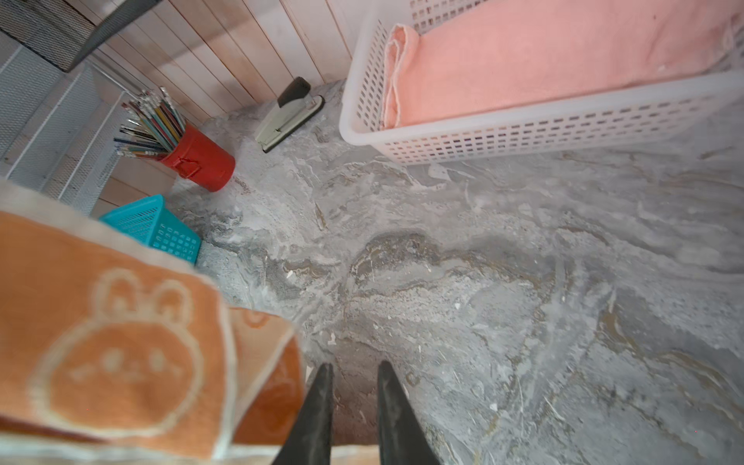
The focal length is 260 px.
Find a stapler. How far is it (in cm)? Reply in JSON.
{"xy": [290, 112], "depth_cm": 49.7}
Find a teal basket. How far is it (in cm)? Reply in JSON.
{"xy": [157, 229], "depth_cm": 43.7}
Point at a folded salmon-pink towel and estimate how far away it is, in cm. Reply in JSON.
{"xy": [564, 52], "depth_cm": 27.5}
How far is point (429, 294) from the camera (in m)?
0.293
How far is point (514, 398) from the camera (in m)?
0.229
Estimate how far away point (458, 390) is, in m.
0.250
